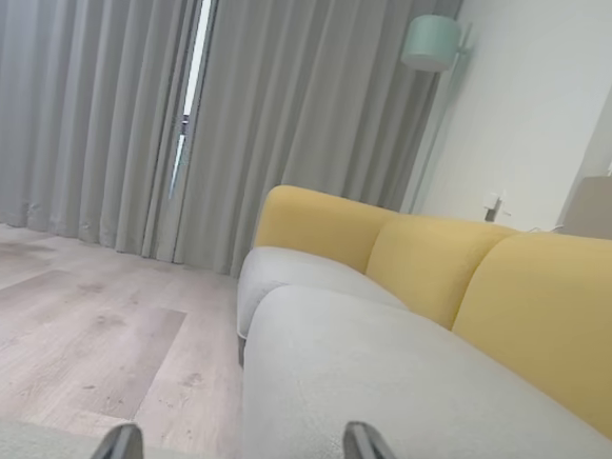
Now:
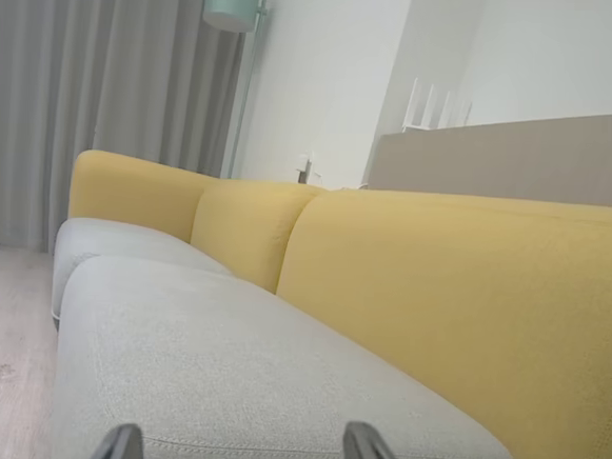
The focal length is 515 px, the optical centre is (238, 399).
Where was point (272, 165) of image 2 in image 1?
[457, 202]
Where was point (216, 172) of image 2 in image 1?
[397, 206]
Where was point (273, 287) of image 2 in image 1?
[449, 325]
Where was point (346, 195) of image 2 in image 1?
[537, 238]
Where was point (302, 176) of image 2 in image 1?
[490, 214]
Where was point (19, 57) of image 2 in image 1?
[227, 101]
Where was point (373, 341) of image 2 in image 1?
[554, 388]
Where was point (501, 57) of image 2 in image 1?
out of view
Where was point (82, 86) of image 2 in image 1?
[279, 126]
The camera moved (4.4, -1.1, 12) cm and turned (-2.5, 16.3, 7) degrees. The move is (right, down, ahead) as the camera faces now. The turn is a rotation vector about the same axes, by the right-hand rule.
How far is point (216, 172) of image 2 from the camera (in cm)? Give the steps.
Same point in image 1: (397, 206)
Lens distortion: small
With the camera's turn undone = (397, 206) rotated by (2.5, -16.3, -7) degrees = (222, 179)
Disparity in y = 179 − 172 = 7 px, too small to triangulate
Depth by eye ≈ 343.3 cm
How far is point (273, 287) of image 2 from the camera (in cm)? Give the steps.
Same point in image 1: (449, 325)
Lens distortion: small
With the camera's turn undone = (449, 325) rotated by (2.5, -16.3, -7) degrees = (282, 293)
Disparity in x = 282 − 273 = 9 px, too small to triangulate
Depth by eye ≈ 164.6 cm
